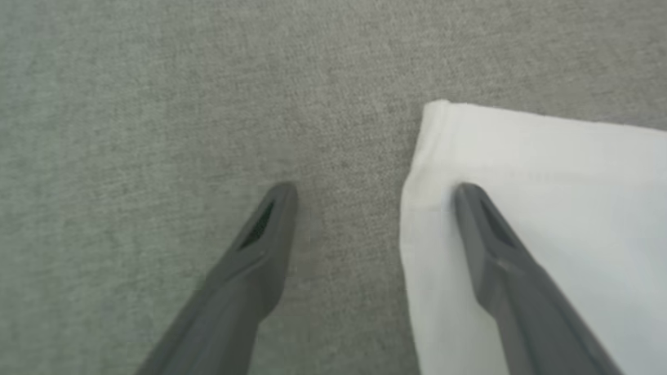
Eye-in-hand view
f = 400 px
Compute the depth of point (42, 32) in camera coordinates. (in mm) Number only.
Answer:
109
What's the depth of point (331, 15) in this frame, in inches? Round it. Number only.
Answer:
5
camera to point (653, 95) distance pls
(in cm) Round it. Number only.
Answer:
11
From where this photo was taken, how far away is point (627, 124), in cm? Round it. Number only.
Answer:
10
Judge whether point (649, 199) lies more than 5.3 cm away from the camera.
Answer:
Yes
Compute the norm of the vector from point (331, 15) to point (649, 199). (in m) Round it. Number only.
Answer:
0.11
